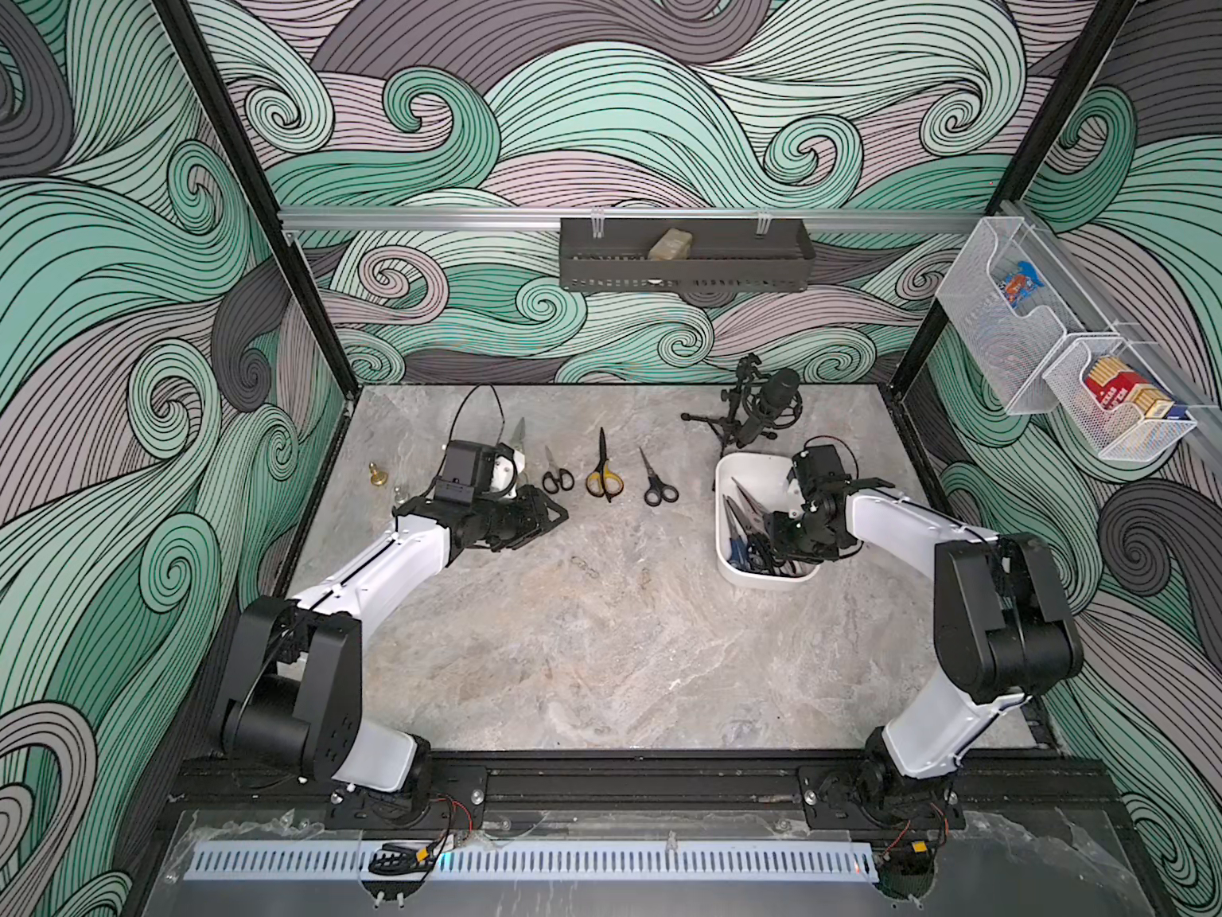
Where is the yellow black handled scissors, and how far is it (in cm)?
(603, 479), 107.0 cm
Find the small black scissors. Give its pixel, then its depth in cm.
(554, 478), 108.7 cm
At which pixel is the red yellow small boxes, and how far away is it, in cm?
(1114, 382), 67.1 cm
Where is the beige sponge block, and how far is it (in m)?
(673, 244), 0.927 m
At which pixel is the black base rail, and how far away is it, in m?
(918, 790), 0.648 m
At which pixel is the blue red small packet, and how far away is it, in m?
(1017, 286), 0.856 m
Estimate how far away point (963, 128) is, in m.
0.88
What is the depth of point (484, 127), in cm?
87.5
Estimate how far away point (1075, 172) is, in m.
0.82
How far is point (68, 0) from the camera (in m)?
0.62
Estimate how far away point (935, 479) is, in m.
1.14
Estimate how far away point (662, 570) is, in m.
0.97
